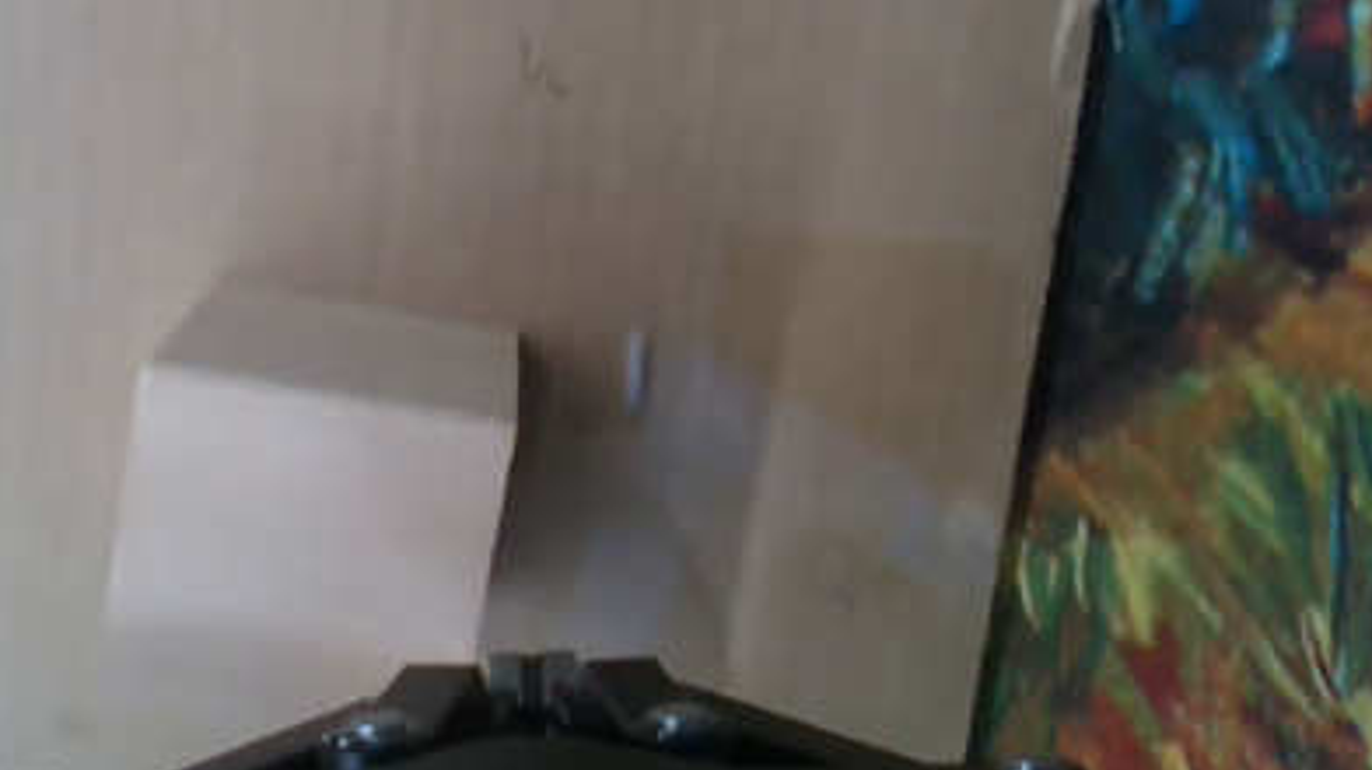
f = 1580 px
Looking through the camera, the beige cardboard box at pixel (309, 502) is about 25.3 centimetres away.
